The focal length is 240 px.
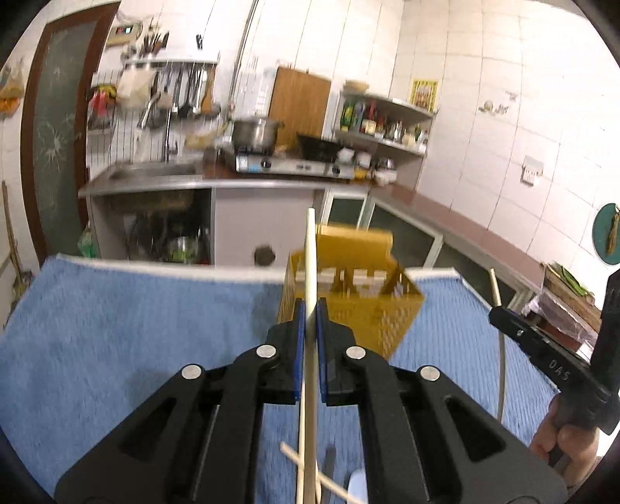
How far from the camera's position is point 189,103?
1039 millimetres

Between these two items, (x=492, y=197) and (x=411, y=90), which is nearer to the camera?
(x=492, y=197)

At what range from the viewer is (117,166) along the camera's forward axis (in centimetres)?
94.5

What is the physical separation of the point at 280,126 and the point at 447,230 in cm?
99.4

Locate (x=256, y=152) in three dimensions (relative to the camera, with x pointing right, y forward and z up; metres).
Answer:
(-0.267, 1.118, 0.475)

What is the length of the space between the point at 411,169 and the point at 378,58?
3.417 ft

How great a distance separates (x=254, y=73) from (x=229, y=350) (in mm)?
1558

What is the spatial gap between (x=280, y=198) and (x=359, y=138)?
1067 mm

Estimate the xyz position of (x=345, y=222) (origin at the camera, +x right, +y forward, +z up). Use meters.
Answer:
(0.214, 1.432, 0.151)

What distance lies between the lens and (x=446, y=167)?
4.761ft

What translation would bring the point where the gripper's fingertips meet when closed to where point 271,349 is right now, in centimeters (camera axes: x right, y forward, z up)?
(-1.3, -5.5, 0.0)

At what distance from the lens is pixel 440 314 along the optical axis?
1.408ft

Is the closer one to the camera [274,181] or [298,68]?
[274,181]

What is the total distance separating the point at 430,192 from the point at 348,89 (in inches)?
38.79

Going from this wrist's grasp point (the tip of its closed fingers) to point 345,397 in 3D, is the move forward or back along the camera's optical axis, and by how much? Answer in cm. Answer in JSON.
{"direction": "back", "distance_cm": 6.9}

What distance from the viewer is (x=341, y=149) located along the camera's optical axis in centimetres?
134.9

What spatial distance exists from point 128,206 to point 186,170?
0.333m

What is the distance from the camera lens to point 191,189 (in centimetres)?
96.3

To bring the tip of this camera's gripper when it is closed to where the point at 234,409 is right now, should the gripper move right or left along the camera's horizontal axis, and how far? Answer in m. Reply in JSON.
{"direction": "left", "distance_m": 0.018}

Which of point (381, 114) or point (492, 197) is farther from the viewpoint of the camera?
point (381, 114)

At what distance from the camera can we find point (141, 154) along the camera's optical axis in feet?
3.461

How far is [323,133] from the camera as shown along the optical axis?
5.490 feet

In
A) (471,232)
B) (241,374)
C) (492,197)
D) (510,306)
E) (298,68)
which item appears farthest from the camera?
(298,68)

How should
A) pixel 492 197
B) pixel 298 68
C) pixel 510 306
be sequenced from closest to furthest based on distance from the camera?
pixel 510 306
pixel 492 197
pixel 298 68

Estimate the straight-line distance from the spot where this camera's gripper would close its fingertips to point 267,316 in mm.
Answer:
235

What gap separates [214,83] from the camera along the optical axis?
3.636 ft

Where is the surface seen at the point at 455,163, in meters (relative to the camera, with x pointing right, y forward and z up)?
(1.023, 1.382, 0.588)
